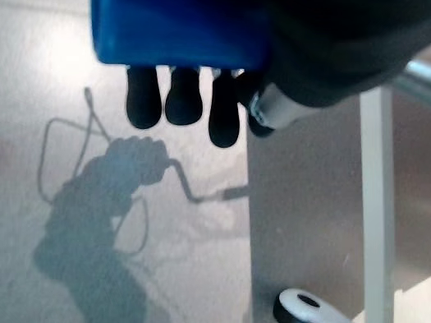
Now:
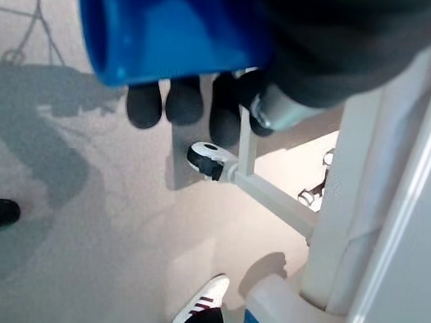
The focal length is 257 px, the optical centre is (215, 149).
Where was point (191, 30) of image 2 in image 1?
moved
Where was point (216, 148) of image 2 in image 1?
[316, 303]
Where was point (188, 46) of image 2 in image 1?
moved
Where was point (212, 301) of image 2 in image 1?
out of view
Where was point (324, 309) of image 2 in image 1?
out of view
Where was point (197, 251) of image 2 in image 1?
out of view
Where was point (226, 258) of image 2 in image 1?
out of view
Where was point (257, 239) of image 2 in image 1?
out of view
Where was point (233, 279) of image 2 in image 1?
out of view
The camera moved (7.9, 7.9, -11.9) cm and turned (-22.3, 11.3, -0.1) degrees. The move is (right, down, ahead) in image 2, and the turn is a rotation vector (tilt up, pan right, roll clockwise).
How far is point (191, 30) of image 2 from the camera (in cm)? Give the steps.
Match in image 1: it moved, so can't triangulate
Depth ≈ 7.0 cm
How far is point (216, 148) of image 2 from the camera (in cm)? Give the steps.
Match in image 1: (316, 303)
Lens distortion: small
Corrected for the turn = (316, 303) rotated by (22.3, -11.3, 0.1) degrees = (251, 184)
Parallax in y = 184 − 148 = 36 px
Pixels from centre = 184 − 149 = 35 px
Depth = (focal length × move down − pixels from centre × move ahead) ÷ parallax = (257 × 7.9 − 35 × (-11.9)) ÷ 36 = (2030.3 − (-416.5)) ÷ 36 = 2446.8 ÷ 36 = 68.0 cm
